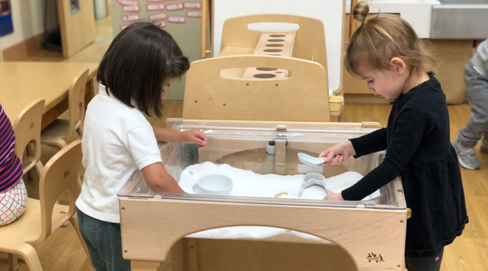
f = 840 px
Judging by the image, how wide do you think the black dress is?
Around 1.0 feet
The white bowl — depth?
Around 7.7 feet
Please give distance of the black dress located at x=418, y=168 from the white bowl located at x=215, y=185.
Around 1.9 feet
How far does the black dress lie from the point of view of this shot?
Around 6.9 feet
